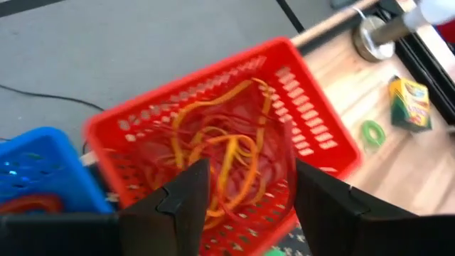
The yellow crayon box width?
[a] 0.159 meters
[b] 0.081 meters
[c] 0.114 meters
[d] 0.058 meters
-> b
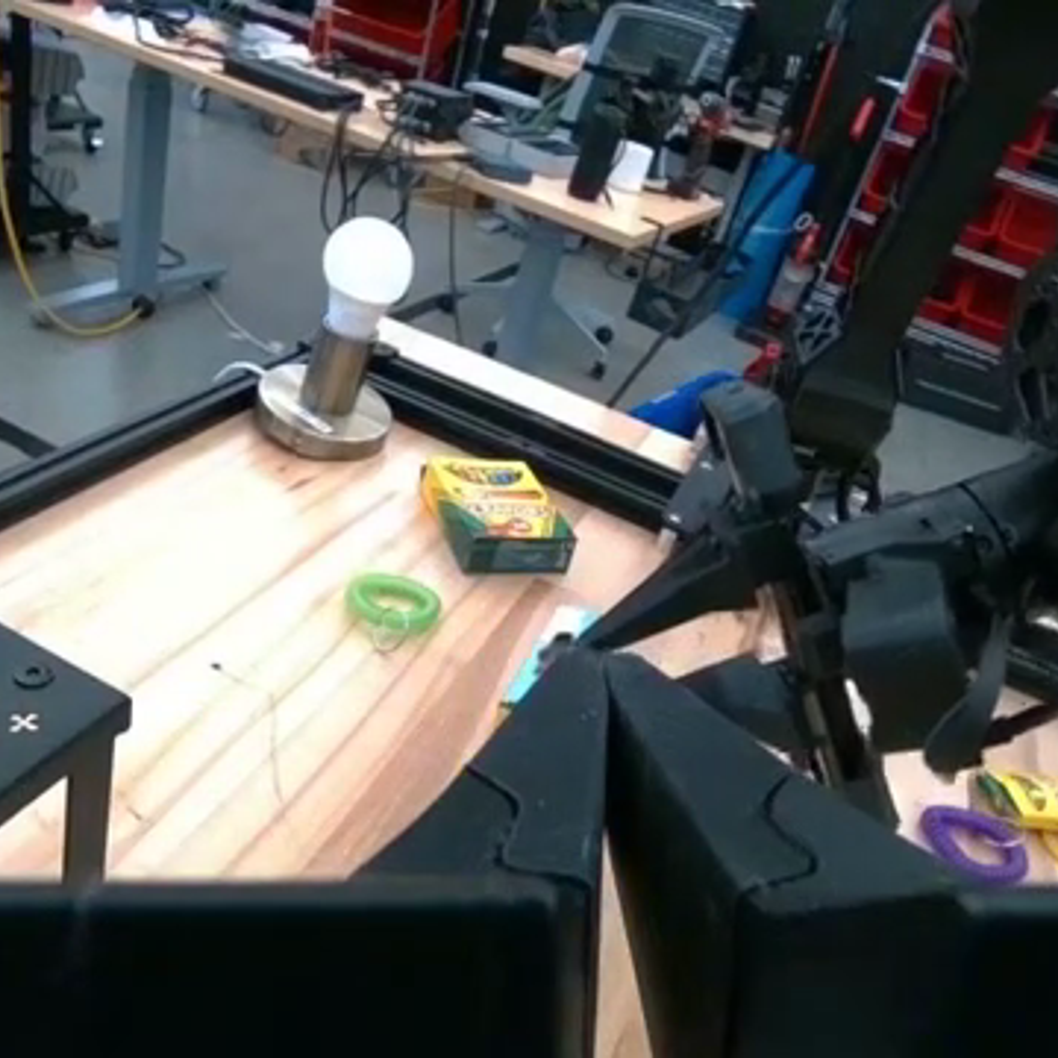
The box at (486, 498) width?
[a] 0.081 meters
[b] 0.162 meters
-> a
